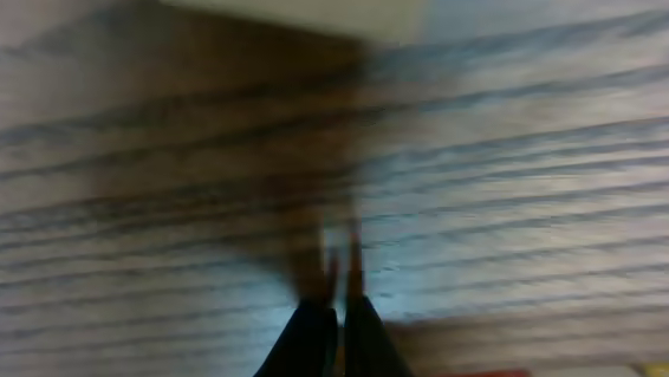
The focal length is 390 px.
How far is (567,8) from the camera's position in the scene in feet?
0.23

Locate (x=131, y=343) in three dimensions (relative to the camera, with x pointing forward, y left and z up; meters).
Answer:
(0.102, 0.055, -0.042)

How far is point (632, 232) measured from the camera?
3.67 inches

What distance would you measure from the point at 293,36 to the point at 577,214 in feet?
0.25

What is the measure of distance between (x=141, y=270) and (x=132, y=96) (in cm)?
4.2

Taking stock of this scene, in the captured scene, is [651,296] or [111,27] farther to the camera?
[651,296]

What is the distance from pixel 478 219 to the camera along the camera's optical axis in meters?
0.09

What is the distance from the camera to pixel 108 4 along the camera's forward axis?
2.62 inches

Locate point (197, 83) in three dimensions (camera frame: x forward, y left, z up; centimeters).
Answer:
(7.3, 2.6, 2.0)

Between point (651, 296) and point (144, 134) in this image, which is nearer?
point (144, 134)

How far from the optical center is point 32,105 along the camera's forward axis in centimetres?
7.4

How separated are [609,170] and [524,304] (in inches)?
1.55

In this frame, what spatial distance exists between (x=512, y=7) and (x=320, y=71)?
3.7cm

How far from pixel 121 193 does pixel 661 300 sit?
0.452 ft

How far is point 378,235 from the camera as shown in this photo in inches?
3.56

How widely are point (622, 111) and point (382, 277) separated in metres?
0.06

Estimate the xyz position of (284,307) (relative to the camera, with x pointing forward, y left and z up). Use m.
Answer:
(0.099, 0.013, -0.031)

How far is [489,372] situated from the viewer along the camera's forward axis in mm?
113

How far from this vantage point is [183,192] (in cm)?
8.3

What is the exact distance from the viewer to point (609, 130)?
8.1cm

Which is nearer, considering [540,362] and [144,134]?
[144,134]
